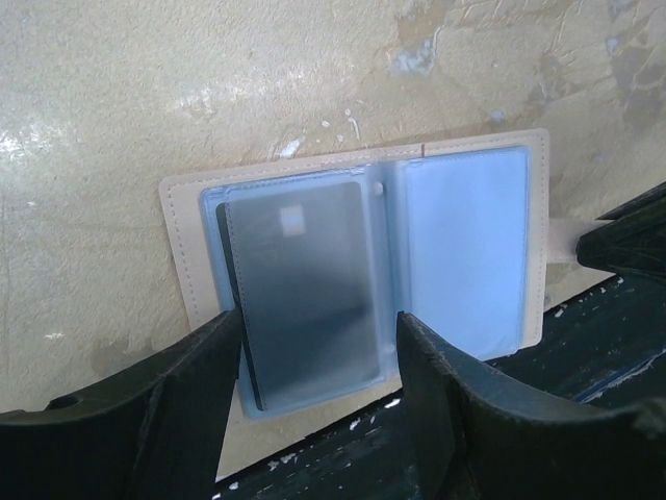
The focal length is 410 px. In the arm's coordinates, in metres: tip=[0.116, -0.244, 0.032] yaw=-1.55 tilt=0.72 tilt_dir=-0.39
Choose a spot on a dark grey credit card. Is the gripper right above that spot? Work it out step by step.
Dark grey credit card: pixel (303, 293)
Where the gripper would land: (308, 310)
Error right in the picture ≈ -0.002 m
Error up in the picture ≈ 0.007 m
Picture right, in the arm's axes = (cos(yaw), sin(yaw)) = (cos(-1.55), sin(-1.55)) = (0.021, -1.000)
Picture up, in the arm's axes = (-sin(yaw), cos(yaw)) = (1.000, 0.021)
Move = error right × picture right + error up × picture up = -0.002 × (0.021, -1.000) + 0.007 × (1.000, 0.021) = (0.007, 0.002) m
Goal = tip + move = (0.116, -0.244) + (0.007, 0.002) = (0.123, -0.242) m
Distance to move = √(0.007² + 0.002²) = 0.007 m
Lined up (within 0.02 m)? 0.007 < 0.02, so yes
